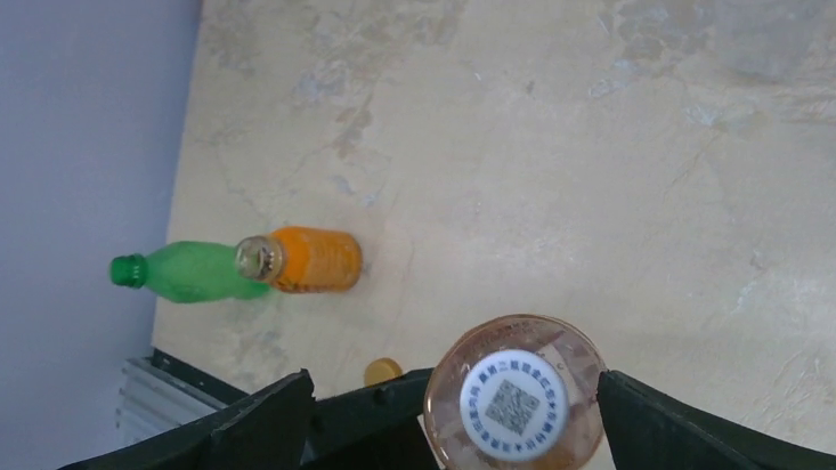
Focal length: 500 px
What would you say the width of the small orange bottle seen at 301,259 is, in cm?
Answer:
5.8 cm
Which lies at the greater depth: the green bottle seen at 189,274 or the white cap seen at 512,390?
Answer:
the green bottle
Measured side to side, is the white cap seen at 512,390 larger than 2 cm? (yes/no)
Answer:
yes
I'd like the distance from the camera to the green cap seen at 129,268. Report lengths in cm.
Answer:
43.1 cm
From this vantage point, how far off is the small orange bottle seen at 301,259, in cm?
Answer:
43.3 cm
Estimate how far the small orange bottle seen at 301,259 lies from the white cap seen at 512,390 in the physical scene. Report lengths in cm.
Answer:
31.7 cm
